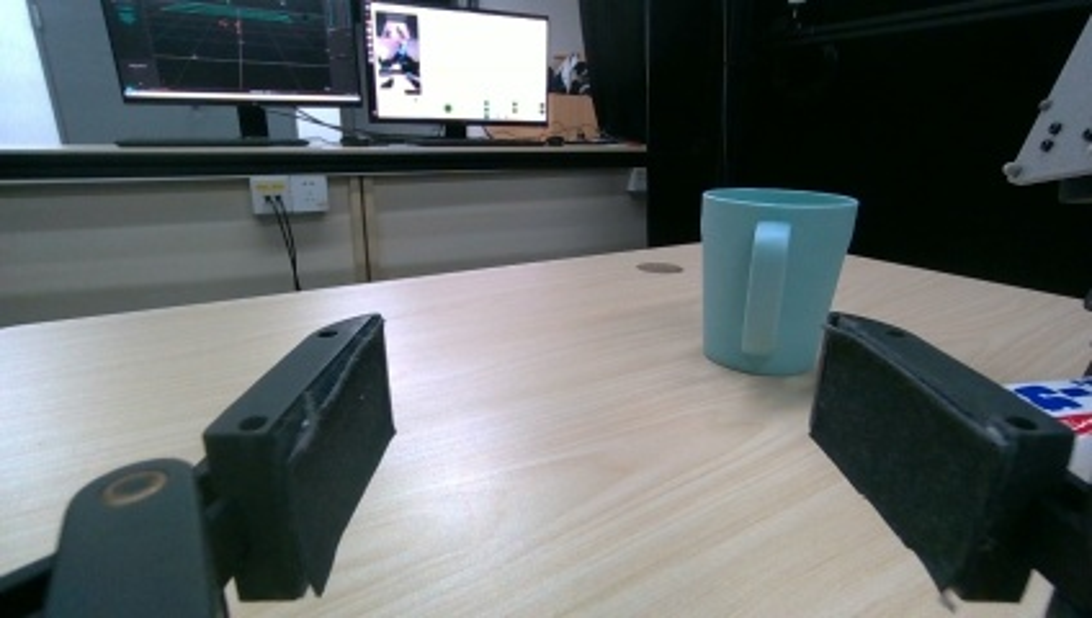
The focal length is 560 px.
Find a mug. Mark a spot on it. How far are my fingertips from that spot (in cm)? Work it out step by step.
Where the fingertips would meet: at (593, 346), depth ≈ 11.4 cm
Mug: at (776, 230), depth ≈ 27.8 cm
Forward = object depth − fingertip depth = 27.8 − 11.4 = 16.4 cm
Right of the fingertips ≈ 10.5 cm
Down from the fingertips ≈ -4.7 cm
Straight-line distance = √(forward² + right² + down²) = √(16.4² + 10.5² + (-4.7)²) = 20.0 cm
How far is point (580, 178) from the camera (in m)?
1.598
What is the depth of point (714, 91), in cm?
129.8
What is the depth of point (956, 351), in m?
0.372
